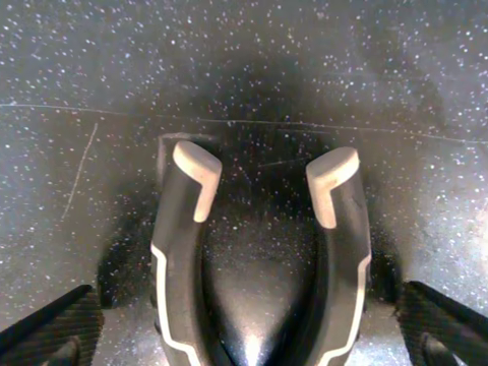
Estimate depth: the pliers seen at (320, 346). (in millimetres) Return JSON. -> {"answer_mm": 87}
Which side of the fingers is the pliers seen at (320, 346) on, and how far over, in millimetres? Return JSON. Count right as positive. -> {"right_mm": 21}
